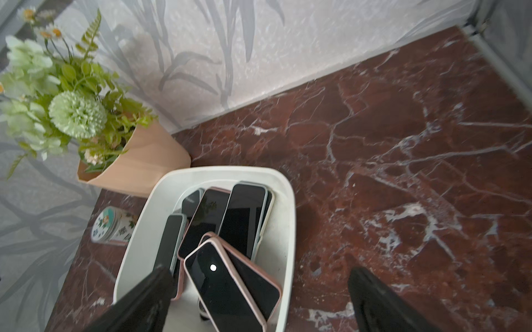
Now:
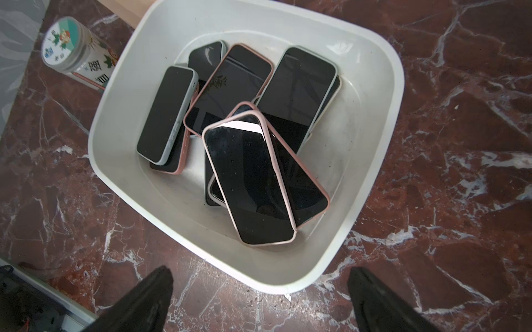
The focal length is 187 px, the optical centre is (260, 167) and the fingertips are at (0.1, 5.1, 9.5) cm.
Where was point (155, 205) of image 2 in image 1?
out of view
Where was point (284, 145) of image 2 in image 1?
[238, 255]
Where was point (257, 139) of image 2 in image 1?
[217, 258]
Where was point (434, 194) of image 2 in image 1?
[366, 256]
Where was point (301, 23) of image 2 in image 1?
[235, 172]
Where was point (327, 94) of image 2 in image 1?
[264, 205]
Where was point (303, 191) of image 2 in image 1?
[264, 287]
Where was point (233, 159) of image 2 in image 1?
[207, 278]
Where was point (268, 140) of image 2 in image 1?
[224, 256]
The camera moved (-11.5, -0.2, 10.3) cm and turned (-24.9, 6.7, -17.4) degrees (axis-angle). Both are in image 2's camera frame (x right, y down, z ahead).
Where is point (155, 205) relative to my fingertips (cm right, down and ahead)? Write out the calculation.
In image 1: out of view, so can't triangulate
Estimated depth ~ 24.6 cm
Right of the camera ~ -13.8 cm
Down from the camera ~ 4.8 cm
From the fingertips = (right, down, depth) - fingertips = (-13.8, 4.8, 24.6) - (0.1, 5.1, 9.5) = (-13.9, -0.3, 15.1) cm
Would closing now pinch that exact spot? no
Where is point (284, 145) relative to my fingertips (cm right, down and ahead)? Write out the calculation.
In image 1: (238, 255)
Lens distortion: small
Corrected for the turn = (238, 255) rotated by (24.9, -6.7, 17.4) degrees = (206, 157)
Disparity in x = 206 - 284 = -78 px
Pixels from centre = 206 - 260 = -54 px
Depth = (focal length * move right - pixels from centre * move ahead) / disparity = (187 * (-11.5) - (-54) * 10.3) / (-78) = (-2150.5 - (-556.2)) / (-78) = -1594.3 / (-78) = 20.4 cm
Right of the camera = (x - centre x) * depth / focal length = (284 - 260) * 20.4 / 187 = 2.6 cm
Down from the camera = (y - centre y) * depth / focal length = (145 - 167) * 20.4 / 187 = -2.4 cm
From the fingertips = (right, down, depth) - fingertips = (2.6, -2.4, 20.4) - (0.1, 5.1, 9.5) = (2.5, -7.5, 10.9) cm
Would closing now pinch that exact spot? no
